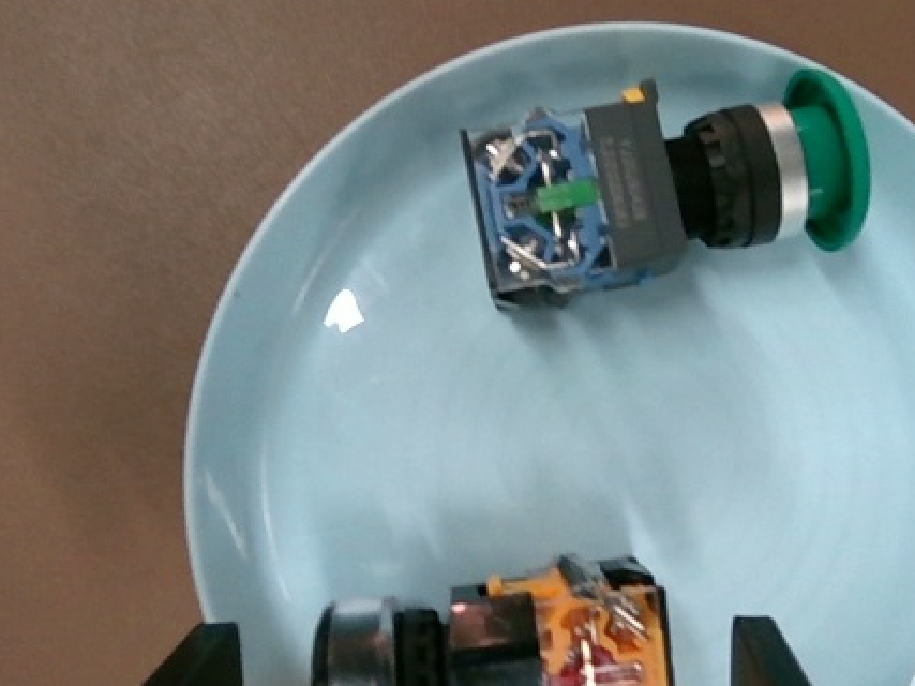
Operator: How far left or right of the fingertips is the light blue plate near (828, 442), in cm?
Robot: 7.5 cm to the right
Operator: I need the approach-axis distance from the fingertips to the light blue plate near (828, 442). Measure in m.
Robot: About 0.026 m
